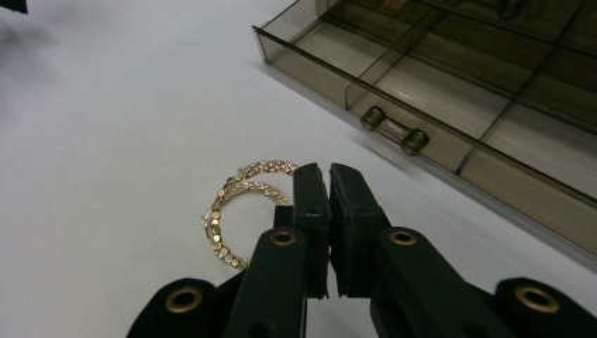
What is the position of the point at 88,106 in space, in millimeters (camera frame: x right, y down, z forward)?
(-156, -46, 226)

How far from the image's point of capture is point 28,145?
21.2cm

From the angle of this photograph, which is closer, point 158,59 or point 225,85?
point 225,85

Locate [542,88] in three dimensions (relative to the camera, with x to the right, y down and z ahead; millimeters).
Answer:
(130, -43, 161)

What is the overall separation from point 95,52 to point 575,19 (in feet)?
1.076

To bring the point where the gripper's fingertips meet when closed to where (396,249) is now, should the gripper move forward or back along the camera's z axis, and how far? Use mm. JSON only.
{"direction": "back", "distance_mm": 49}

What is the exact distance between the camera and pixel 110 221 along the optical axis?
0.168 metres

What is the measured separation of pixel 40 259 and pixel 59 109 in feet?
0.407

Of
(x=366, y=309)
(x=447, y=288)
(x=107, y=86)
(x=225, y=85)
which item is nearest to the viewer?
(x=447, y=288)

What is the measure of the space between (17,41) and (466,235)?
414mm

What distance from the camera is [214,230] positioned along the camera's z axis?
6.12 inches

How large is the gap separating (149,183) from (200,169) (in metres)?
0.031

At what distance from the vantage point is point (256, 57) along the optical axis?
229 mm

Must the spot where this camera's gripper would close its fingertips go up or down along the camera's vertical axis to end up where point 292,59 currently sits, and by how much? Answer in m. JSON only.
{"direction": "up", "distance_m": 0.074}

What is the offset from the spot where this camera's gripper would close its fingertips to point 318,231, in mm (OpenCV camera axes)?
(-4, 9, -39)

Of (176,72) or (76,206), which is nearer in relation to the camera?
(76,206)

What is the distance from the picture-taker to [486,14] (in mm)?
146

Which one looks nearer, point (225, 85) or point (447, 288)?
point (447, 288)

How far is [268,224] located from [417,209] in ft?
0.240

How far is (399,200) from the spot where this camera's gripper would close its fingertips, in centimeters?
5.7

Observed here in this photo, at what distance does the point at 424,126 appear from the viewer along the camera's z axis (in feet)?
0.469

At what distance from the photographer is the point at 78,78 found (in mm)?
248

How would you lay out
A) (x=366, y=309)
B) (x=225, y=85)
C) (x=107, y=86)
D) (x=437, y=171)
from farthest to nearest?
1. (x=107, y=86)
2. (x=225, y=85)
3. (x=437, y=171)
4. (x=366, y=309)

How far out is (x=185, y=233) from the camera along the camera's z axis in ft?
0.515

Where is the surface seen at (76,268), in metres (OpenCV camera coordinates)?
(-0.113, 0.051, 0.155)

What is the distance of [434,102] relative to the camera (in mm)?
181

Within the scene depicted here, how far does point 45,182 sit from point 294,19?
0.195m
